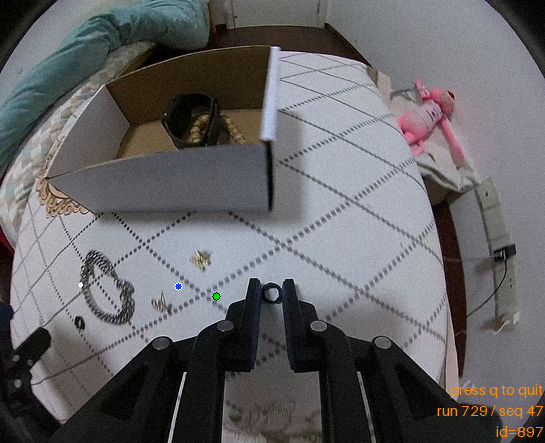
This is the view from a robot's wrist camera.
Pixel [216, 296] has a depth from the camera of 12.7 cm.
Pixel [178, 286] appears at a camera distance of 12.9 cm.
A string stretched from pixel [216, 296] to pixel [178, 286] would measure 2.7 cm.
